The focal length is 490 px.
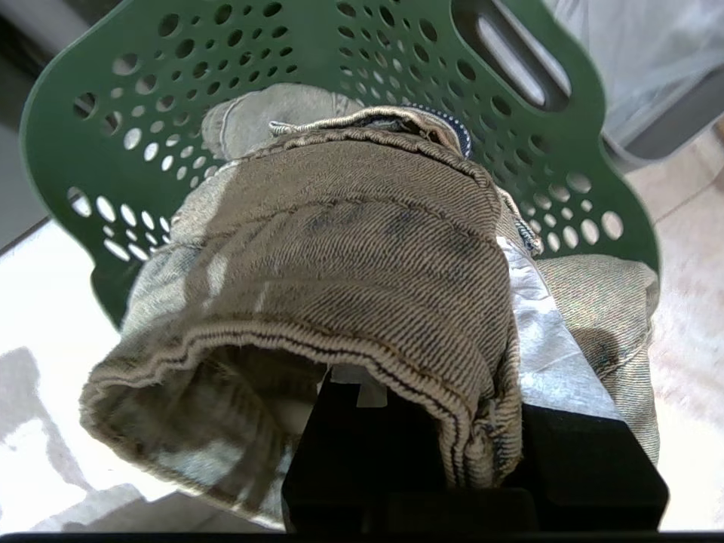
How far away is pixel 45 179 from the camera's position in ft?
1.055

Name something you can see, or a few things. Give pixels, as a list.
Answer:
- washed-out denim garment (340, 248)

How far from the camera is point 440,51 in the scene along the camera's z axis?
1.105 feet

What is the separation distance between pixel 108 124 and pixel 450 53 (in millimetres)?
247

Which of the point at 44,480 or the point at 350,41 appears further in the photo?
the point at 44,480

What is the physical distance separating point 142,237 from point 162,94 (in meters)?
0.110

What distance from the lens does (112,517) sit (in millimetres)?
582

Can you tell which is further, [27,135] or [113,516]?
[113,516]

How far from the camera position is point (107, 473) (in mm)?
587

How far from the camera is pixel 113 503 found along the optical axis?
1.914ft

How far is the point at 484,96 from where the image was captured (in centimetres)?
33.9

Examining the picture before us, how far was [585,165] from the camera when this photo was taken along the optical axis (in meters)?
0.315

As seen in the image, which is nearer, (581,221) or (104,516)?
(581,221)

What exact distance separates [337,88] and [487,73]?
0.204 metres

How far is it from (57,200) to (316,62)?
0.250 m

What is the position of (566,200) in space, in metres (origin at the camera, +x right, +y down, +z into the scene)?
(0.155, -0.054, 0.355)

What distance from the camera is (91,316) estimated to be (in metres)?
0.606

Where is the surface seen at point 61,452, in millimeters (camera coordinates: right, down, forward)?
(-346, 210, 589)
